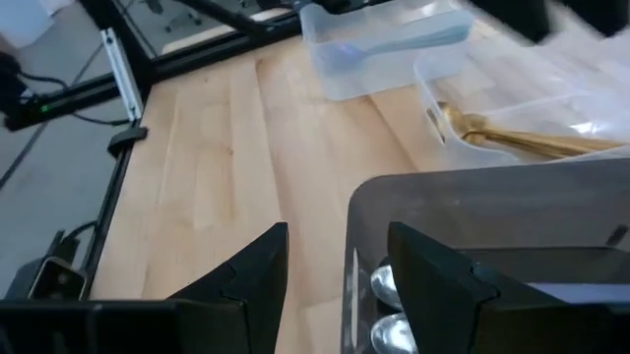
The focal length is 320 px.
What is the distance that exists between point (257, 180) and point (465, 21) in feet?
0.97

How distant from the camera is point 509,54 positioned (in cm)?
40.5

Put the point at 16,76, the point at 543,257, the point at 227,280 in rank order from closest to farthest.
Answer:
the point at 227,280 < the point at 543,257 < the point at 16,76

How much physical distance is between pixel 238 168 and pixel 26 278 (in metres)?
0.21

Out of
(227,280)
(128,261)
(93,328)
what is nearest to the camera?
(93,328)

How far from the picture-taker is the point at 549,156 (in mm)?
278

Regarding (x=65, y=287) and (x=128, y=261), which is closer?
(x=65, y=287)

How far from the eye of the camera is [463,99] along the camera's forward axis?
1.194ft

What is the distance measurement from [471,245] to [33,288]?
1.129 feet

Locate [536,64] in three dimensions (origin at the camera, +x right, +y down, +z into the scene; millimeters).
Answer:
(268, -136, 378)

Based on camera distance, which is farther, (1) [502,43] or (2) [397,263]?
(1) [502,43]

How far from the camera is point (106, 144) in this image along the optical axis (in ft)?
1.60

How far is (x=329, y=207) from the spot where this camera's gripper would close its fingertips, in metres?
0.20

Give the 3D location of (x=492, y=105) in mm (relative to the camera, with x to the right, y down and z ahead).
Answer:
(197, -80, 347)

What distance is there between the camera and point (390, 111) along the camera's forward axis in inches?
14.94

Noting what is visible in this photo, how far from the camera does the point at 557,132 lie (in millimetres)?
302

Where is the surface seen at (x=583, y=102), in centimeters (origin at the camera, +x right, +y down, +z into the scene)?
(27.4, -7.7, 32.0)

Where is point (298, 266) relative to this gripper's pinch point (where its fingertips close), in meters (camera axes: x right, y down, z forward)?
(-0.022, 0.056, 0.159)

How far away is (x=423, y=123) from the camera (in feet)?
1.16

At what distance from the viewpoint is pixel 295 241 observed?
28.6 cm

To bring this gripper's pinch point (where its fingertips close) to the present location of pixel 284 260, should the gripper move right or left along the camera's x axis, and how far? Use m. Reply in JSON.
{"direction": "left", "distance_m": 0.018}

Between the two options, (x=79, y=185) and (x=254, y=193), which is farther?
(x=79, y=185)

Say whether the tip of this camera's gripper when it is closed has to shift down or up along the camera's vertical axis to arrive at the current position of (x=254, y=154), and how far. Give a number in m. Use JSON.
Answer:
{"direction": "up", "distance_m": 0.047}

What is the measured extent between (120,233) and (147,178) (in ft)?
0.27

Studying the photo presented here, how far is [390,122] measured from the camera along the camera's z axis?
367mm

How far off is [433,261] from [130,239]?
1.129 feet

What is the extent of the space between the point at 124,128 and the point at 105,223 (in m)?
0.21
